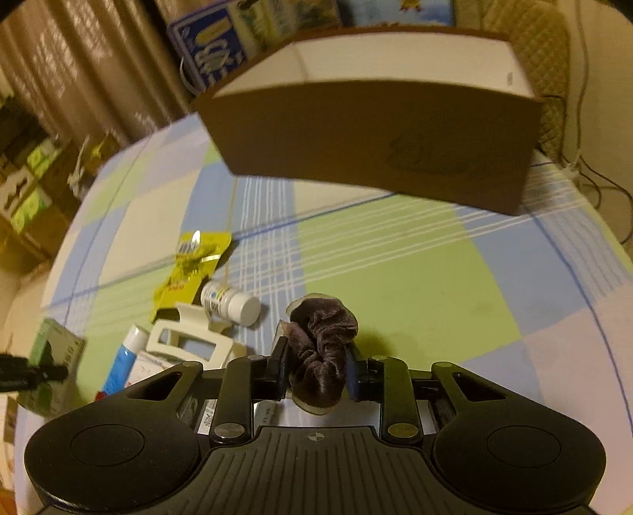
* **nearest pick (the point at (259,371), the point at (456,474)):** The point at (456,474)
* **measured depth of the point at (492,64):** 10.9 in
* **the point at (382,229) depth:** 10.1 in
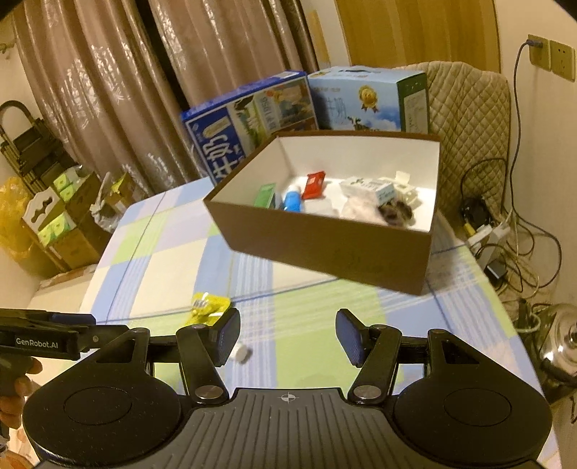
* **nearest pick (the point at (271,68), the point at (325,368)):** The point at (325,368)
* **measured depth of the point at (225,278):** 17.9 in
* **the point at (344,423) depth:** 1.9 in
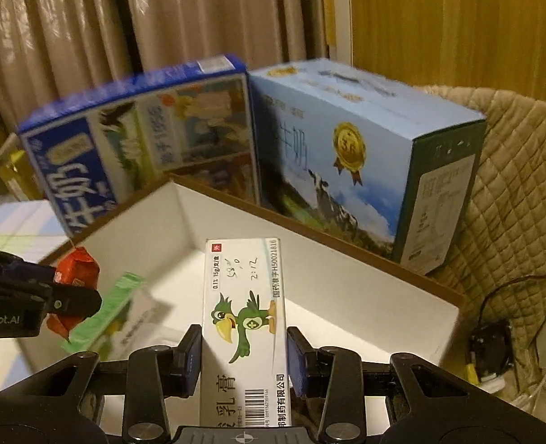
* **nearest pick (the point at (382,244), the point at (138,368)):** The point at (138,368)
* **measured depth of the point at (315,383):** 3.7 in
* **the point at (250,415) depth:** 4.4 in
